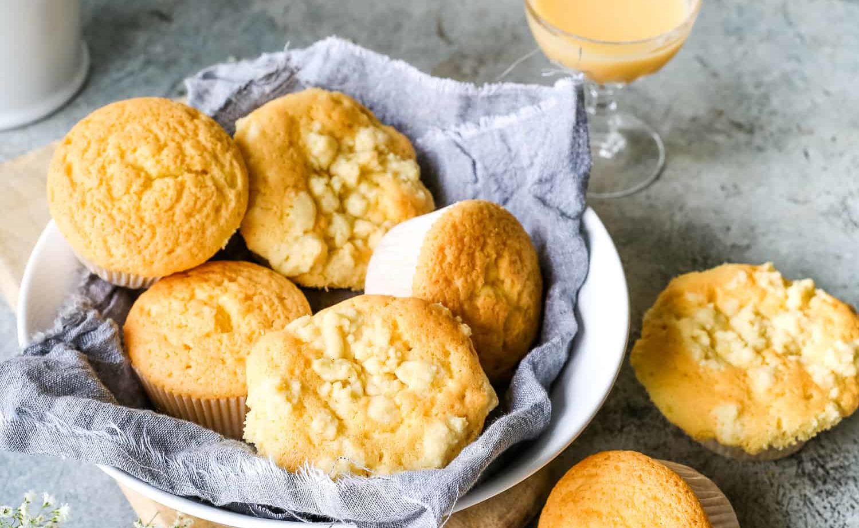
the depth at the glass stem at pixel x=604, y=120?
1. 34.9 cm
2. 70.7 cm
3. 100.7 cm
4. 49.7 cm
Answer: 2. 70.7 cm
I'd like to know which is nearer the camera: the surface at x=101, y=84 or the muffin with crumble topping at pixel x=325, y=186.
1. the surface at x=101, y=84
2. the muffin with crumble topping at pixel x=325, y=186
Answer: 2. the muffin with crumble topping at pixel x=325, y=186
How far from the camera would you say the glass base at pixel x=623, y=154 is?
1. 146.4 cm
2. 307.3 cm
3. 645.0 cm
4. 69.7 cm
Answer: 4. 69.7 cm
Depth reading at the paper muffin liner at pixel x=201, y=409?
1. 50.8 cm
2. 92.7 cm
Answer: 1. 50.8 cm
